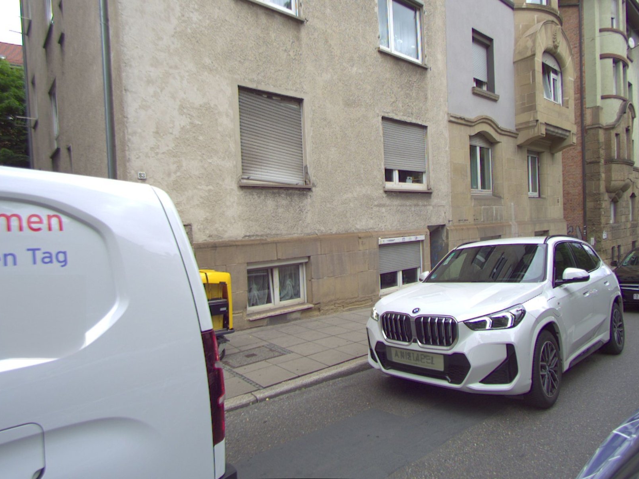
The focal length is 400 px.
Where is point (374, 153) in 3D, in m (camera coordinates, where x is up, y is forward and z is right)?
(1.90, 9.13, 1.27)

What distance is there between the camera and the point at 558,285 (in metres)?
4.30

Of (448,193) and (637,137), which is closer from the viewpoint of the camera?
(448,193)

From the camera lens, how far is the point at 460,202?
11.6m

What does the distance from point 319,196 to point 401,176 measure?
492cm

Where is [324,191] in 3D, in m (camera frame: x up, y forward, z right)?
(0.95, 8.13, 0.11)

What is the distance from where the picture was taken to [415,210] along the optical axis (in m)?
10.1

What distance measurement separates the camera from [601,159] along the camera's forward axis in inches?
794

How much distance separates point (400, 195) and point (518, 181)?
6.75 meters

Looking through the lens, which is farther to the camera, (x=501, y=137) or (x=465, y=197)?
(x=501, y=137)

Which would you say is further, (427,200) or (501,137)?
(501,137)

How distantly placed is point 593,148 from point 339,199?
60.2 ft

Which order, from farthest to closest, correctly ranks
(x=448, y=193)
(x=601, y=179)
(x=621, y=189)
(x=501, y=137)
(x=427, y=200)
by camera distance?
1. (x=621, y=189)
2. (x=601, y=179)
3. (x=501, y=137)
4. (x=448, y=193)
5. (x=427, y=200)

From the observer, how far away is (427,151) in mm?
10623

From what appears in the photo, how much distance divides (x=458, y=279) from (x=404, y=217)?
5107mm

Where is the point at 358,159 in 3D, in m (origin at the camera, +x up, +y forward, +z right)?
(1.71, 8.77, 0.89)

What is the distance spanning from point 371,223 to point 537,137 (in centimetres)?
985

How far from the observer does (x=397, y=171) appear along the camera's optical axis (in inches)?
389

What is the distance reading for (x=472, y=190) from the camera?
40.3ft

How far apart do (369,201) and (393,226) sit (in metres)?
0.99

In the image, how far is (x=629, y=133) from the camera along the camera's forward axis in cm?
2090

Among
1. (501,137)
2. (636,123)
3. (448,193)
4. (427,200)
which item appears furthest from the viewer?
(636,123)

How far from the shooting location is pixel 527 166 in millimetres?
14498
